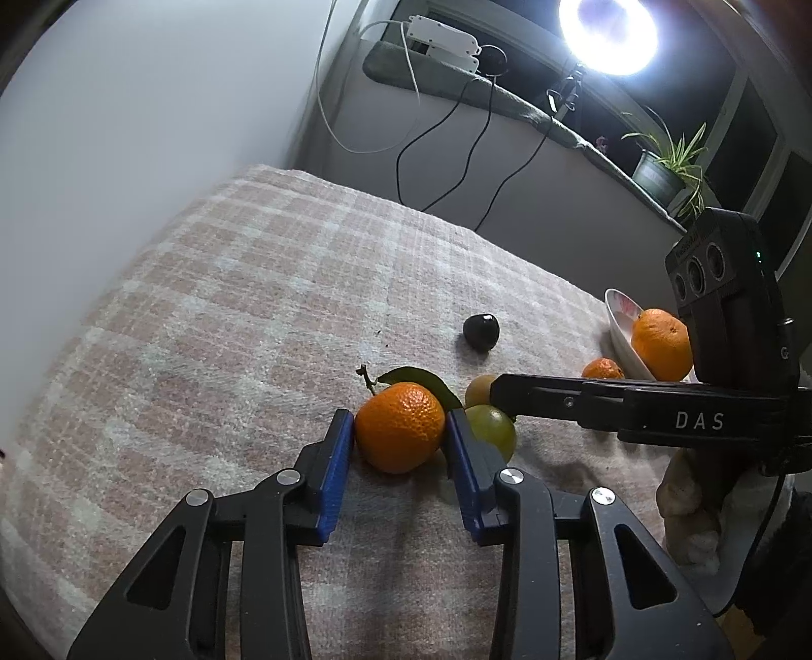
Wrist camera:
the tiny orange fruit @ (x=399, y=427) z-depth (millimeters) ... 106
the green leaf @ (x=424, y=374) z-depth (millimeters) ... 135
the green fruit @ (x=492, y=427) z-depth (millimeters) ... 128
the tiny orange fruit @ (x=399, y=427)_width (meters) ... 0.036
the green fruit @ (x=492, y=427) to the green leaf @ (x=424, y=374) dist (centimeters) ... 3.8
